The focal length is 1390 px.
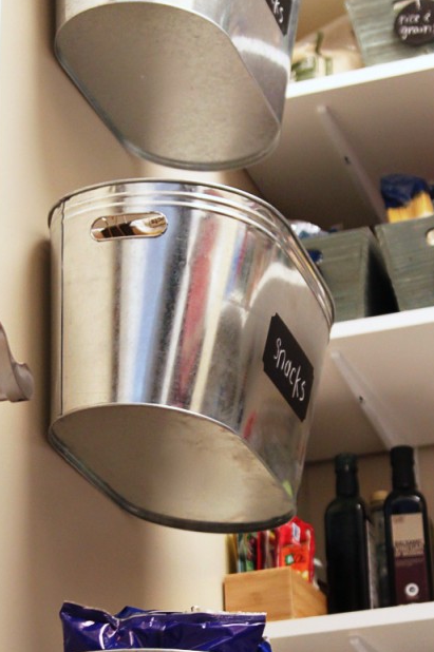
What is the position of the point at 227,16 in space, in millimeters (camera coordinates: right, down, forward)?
(11, -314, 1427)

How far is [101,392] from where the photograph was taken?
48.5 inches

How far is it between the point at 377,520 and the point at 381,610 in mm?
299

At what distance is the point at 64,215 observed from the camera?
1319 mm

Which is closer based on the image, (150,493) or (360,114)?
(150,493)

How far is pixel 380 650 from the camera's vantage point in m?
1.69

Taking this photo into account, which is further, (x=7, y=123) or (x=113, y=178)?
(x=113, y=178)

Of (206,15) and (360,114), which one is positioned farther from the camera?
(360,114)

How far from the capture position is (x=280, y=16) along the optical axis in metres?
1.57

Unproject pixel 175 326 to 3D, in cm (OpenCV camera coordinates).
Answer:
(-4, 0, 124)

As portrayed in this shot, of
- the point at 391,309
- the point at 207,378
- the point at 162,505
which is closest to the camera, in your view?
the point at 207,378

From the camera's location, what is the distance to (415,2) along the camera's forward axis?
1948mm

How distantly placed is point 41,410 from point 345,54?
3.08 feet

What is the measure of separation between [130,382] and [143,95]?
442mm

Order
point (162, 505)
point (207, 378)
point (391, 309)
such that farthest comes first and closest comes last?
1. point (391, 309)
2. point (162, 505)
3. point (207, 378)

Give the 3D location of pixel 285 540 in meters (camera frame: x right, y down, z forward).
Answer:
(0.09, 0.28, 1.77)

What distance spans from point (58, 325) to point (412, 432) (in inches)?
33.9

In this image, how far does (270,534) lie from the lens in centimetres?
180

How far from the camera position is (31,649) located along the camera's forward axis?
119 centimetres

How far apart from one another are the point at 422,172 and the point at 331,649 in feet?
2.59

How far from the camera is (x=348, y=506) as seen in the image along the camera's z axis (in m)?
1.87

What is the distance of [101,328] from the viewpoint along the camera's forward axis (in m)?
1.25

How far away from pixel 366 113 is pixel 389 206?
146 mm
